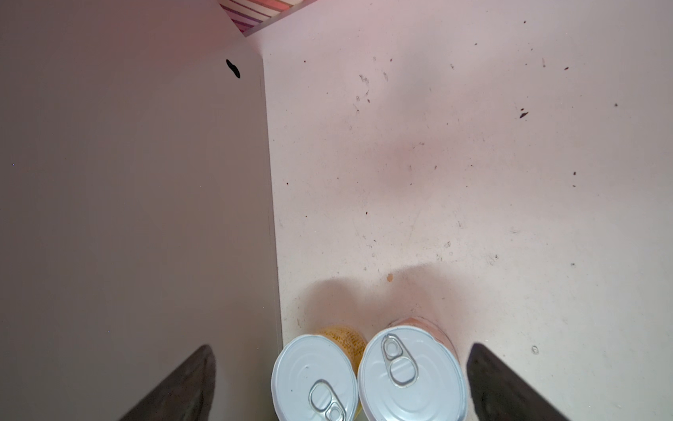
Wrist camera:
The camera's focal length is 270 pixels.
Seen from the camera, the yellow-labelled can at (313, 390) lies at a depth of 21 centimetres.
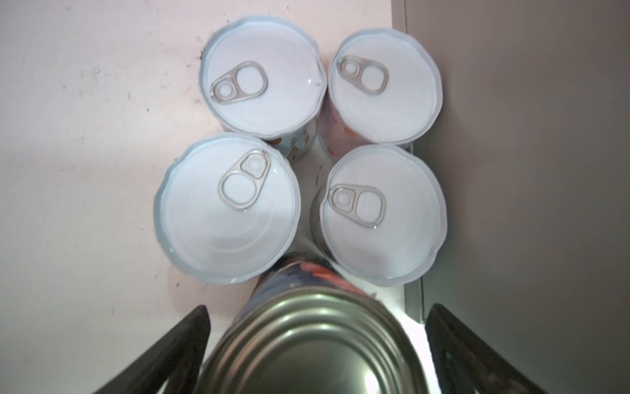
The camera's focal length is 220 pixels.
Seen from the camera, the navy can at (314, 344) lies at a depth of 7 centimetres.
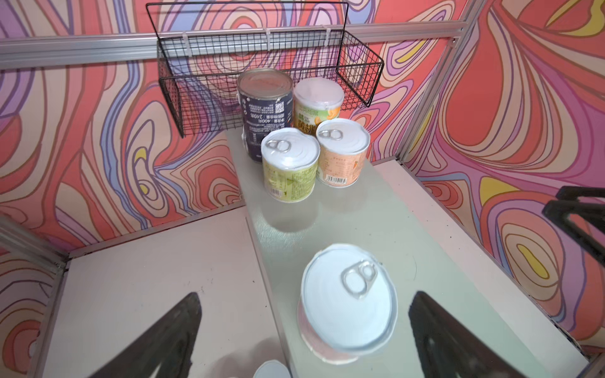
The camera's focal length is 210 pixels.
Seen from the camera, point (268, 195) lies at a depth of 30 centimetres.
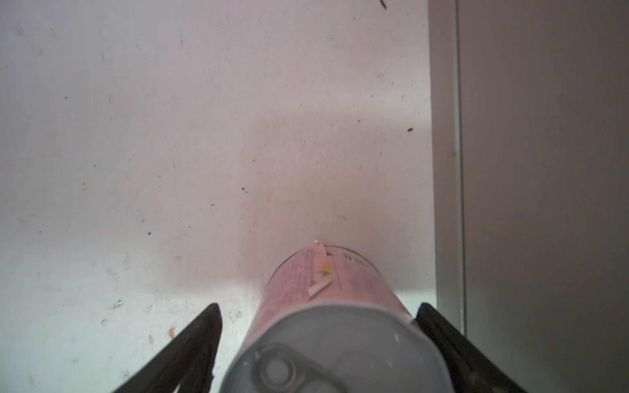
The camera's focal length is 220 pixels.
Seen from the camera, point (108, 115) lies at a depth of 12 centimetres.
